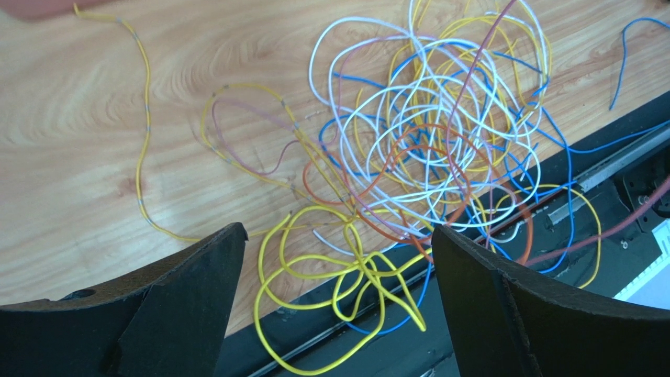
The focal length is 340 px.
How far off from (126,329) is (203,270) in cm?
3.7

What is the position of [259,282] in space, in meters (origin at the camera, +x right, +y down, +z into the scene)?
(-0.055, 0.063, 0.236)

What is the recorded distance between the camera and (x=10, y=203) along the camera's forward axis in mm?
195

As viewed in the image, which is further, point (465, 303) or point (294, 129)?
point (294, 129)

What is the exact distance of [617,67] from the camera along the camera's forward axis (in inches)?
14.84

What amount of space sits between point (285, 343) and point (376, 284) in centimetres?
7.8

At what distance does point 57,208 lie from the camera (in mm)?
202

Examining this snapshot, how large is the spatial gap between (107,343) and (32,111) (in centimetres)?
21.3

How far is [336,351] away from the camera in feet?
0.81

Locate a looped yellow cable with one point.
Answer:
(346,275)

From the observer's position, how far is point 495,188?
306 mm

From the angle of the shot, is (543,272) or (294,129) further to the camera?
(543,272)

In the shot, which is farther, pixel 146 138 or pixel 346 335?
pixel 346 335

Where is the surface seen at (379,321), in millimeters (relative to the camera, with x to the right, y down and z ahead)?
(30, 99, 260)

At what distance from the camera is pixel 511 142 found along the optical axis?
309 millimetres

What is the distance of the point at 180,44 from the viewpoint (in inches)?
9.11

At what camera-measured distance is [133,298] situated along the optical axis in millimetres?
70

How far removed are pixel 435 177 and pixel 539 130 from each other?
0.13 metres
